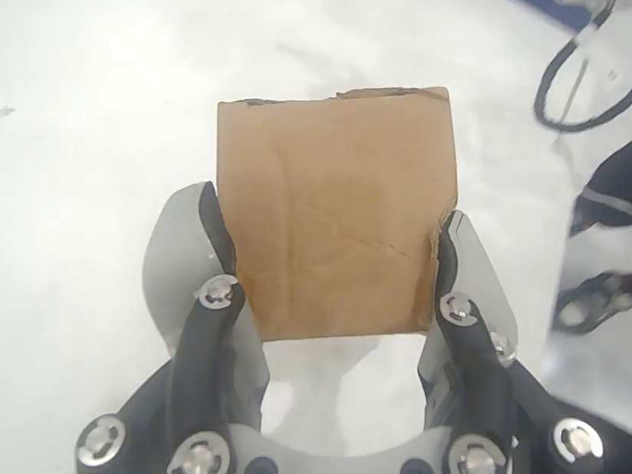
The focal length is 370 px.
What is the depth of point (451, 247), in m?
0.110
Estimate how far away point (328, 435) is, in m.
0.204
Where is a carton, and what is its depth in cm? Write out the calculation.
Position in the image: (337, 184)
Opposite edges: (331, 97), (345, 336)
Size in pixels = √((345 - 331)² + (336 - 97)²) = 239 px
Actual size ≈ 8.1 cm
Depth = focal length · actual size / size in pixels = 370 · 8.1 / 239 = 12.5 cm
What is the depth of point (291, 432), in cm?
20.1
